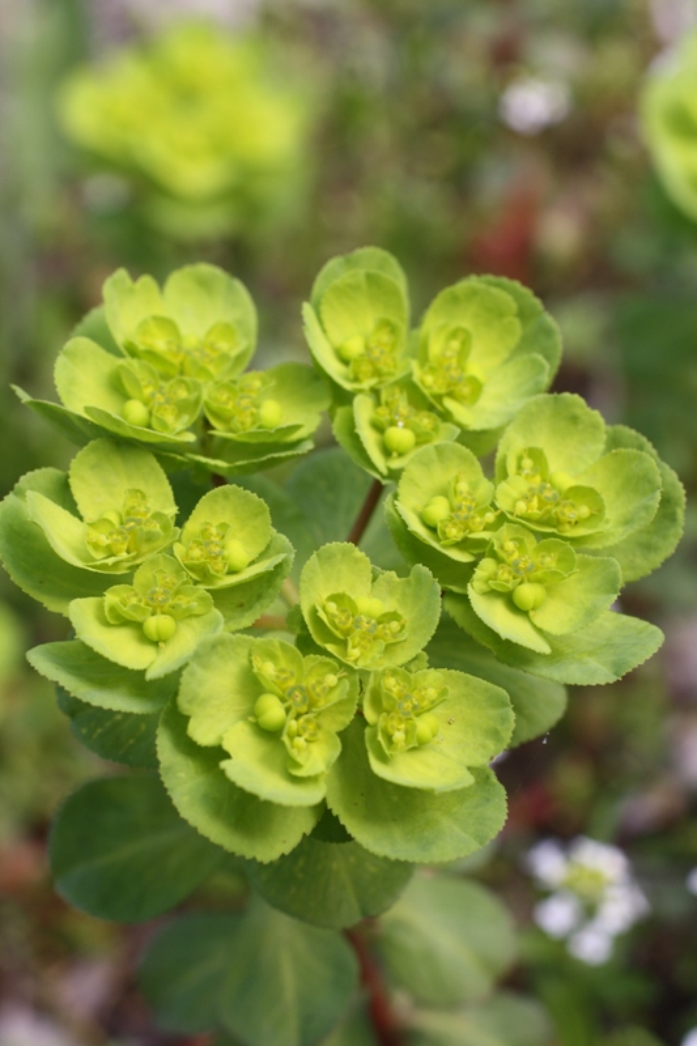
depth of the green leaf @ column 570, row 650 (millimetres): 141
distance from camera to the green flower cluster @ column 341, row 725 (millimetres): 137
depth reading for the surface at column 416, row 630 (millimetres): 137
the green flower cluster @ column 341, row 725 to the green leaf @ column 570, row 650 dist (millimetres): 22
nearer to lens (the surface at column 336, row 497 / the surface at column 381, row 719): surface at column 381, row 719
the surface at column 381, row 719 to the surface at column 416, row 630 dist (millimetres): 8
real distance the surface at column 336, row 497 to the surface at column 143, row 399 (millimetres): 25
